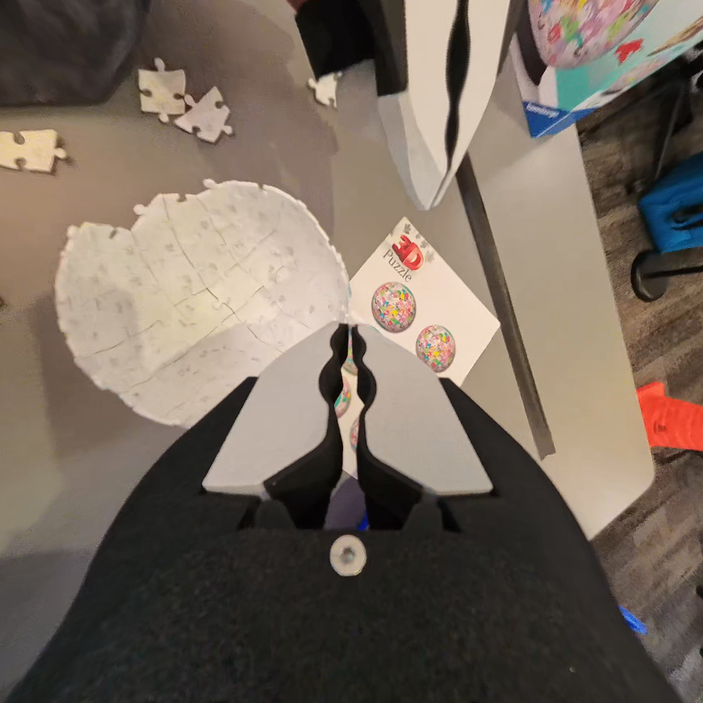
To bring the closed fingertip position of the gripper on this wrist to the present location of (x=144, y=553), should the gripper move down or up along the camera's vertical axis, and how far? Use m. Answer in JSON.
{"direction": "down", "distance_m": 0.046}

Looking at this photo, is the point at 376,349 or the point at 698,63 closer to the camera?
the point at 376,349

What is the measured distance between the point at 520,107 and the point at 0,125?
0.423 metres

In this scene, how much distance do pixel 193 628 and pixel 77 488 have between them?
227mm

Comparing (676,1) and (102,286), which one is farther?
(676,1)

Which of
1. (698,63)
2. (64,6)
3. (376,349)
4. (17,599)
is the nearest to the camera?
(376,349)

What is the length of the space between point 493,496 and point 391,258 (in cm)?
23.3

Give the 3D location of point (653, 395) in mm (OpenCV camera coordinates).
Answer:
(1440, 208, 1405)

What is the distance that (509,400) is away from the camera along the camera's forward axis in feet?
1.032

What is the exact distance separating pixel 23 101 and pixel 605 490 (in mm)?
640

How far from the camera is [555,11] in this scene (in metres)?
0.256

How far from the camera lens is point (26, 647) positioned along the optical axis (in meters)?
0.189

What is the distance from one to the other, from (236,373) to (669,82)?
190.4 cm

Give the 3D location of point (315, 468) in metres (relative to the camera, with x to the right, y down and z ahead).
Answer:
(-0.008, 0.027, 0.068)

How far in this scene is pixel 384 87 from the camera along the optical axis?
0.372ft

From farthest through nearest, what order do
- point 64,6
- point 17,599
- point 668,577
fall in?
point 668,577 → point 17,599 → point 64,6

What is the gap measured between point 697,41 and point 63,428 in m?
0.531

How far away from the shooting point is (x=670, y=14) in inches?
8.06

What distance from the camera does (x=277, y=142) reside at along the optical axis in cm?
22.9

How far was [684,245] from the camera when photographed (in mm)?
1335

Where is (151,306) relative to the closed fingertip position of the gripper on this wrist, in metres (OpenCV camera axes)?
(-0.109, -0.015, 0.019)

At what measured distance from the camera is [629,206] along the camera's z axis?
53.98 inches

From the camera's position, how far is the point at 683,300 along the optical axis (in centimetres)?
153.0

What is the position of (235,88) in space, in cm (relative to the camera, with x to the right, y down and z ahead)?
(-8.6, -19.5, 21.8)

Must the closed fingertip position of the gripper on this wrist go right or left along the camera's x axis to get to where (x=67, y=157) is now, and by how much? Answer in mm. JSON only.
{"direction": "left", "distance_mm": 180}

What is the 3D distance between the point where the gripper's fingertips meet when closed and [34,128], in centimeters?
23.6

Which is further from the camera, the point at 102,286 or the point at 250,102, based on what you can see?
the point at 250,102
